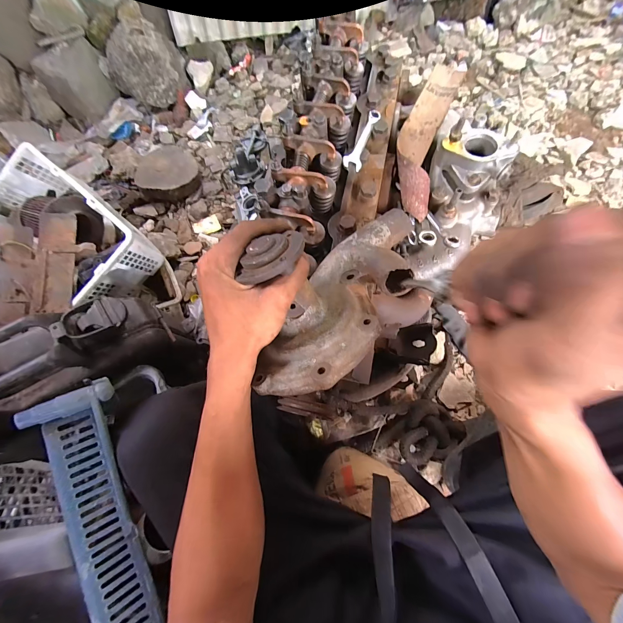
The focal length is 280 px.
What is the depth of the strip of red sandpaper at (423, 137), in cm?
41.1
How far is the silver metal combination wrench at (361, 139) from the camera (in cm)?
40.1
